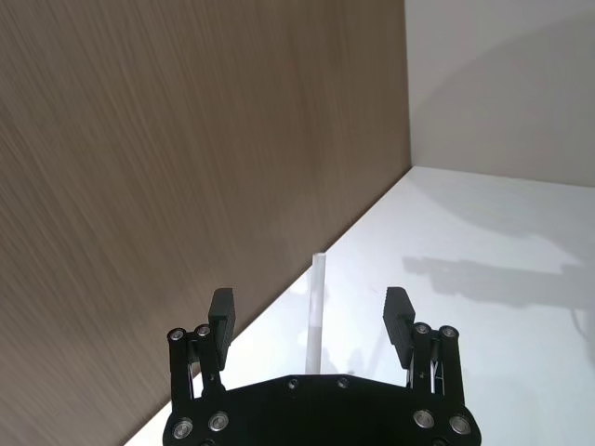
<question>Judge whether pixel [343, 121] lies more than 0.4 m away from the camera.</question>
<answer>Yes.</answer>
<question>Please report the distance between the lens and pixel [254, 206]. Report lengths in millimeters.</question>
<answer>Somewhere near 419 mm.</answer>
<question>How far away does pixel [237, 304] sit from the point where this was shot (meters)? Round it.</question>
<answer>It's 0.43 m away.</answer>
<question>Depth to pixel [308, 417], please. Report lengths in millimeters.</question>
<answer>Roughly 123 mm.</answer>
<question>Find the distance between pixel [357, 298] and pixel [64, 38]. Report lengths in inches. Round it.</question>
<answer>Around 15 in.</answer>
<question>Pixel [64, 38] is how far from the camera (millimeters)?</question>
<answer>The depth is 244 mm.</answer>
